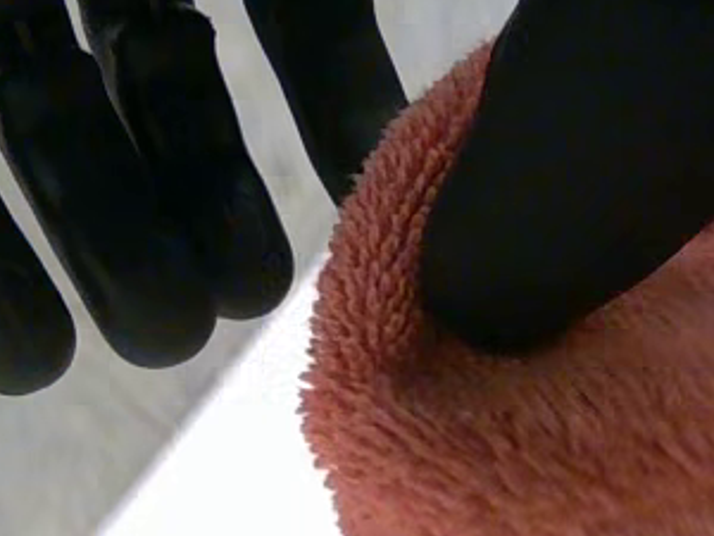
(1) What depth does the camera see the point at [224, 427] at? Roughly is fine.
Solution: about 635 millimetres
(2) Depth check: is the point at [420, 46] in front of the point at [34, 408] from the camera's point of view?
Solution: no
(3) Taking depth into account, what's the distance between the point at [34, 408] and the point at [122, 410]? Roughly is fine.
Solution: about 65 millimetres
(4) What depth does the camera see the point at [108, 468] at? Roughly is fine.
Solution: about 657 millimetres
